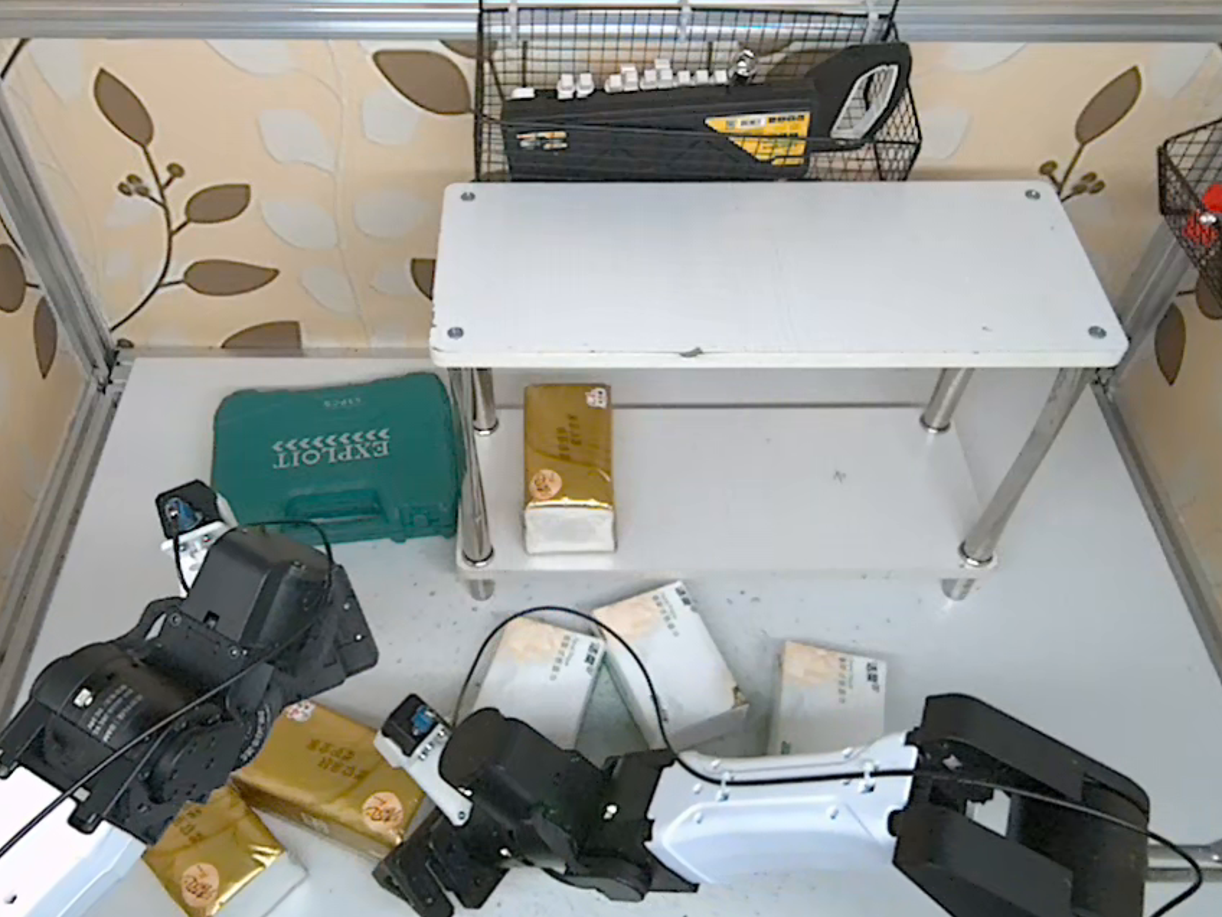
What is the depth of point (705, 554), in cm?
97.9
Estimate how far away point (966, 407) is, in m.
1.055
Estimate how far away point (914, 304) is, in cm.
78.0
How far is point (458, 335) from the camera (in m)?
0.767
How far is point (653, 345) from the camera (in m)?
0.754
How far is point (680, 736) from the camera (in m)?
0.903
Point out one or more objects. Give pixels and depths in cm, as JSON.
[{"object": "white two-tier shelf", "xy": [799, 381], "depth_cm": 123.3}]
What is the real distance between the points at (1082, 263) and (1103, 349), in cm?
9.3
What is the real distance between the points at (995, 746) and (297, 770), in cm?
53.8
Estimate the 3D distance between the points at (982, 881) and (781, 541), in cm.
53.4
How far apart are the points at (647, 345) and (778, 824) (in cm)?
34.0
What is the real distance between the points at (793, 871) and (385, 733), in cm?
31.9
